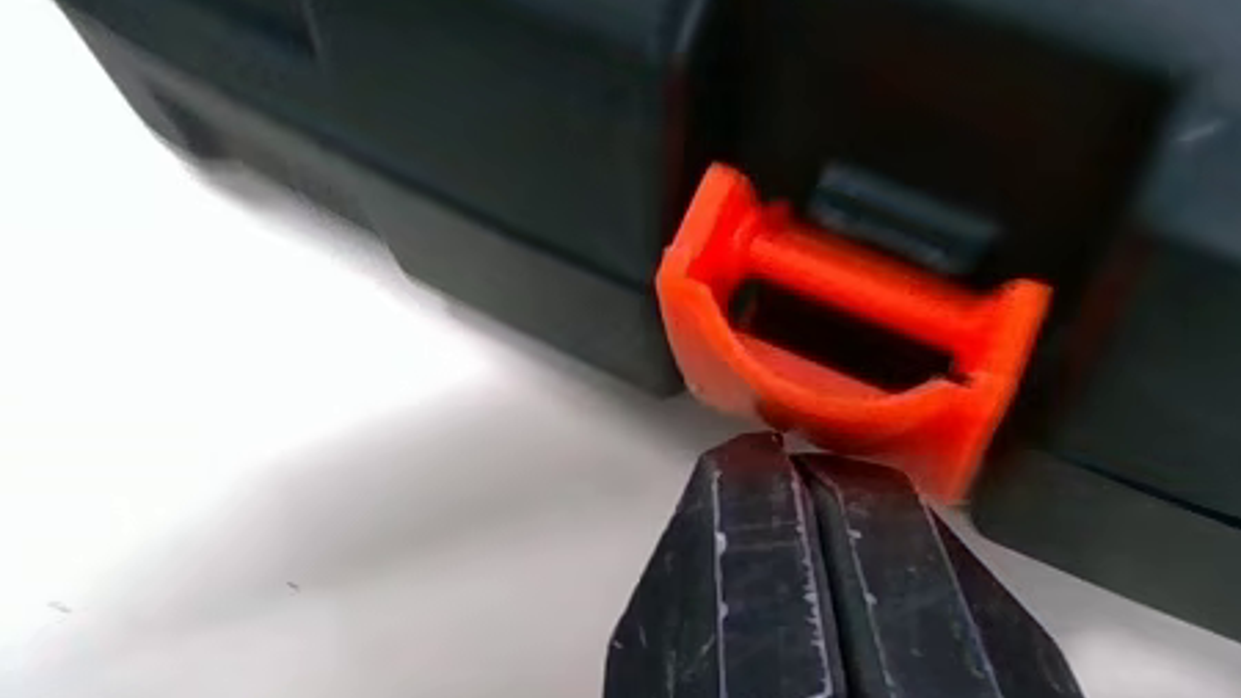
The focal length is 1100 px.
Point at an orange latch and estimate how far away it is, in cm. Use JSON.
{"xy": [737, 255], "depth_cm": 8.8}
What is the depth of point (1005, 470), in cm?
9.7
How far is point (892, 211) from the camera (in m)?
0.086
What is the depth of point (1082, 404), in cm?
8.5
